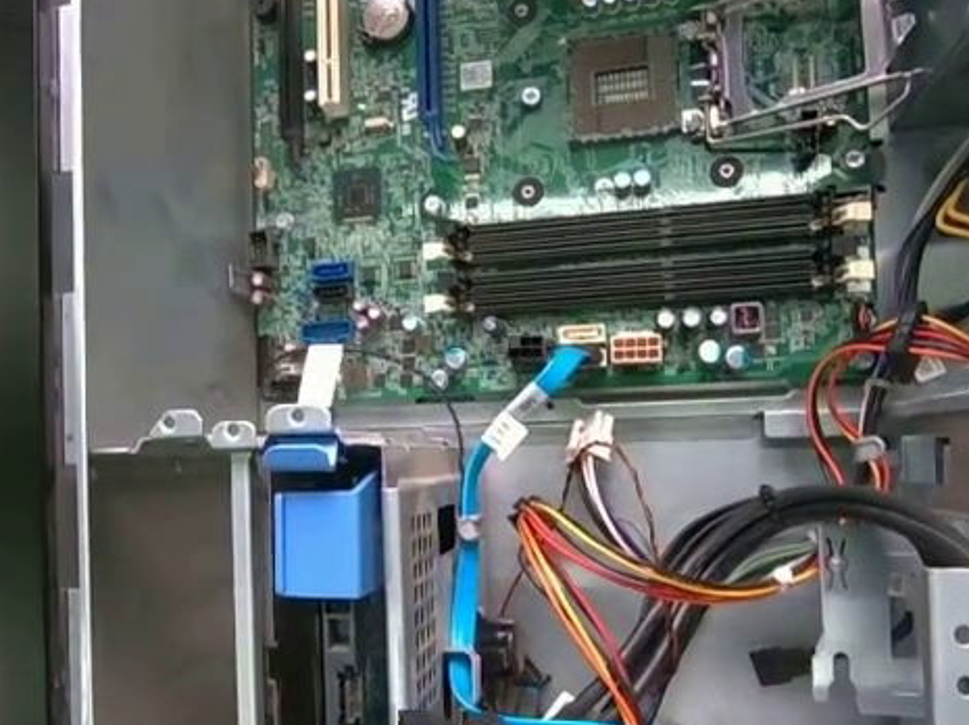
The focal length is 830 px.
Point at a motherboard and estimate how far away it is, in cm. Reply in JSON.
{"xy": [544, 134], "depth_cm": 33.3}
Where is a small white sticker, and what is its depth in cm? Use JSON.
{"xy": [507, 432], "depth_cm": 28.5}
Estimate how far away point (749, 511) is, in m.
0.28
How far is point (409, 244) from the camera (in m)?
0.35
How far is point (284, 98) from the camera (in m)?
0.35
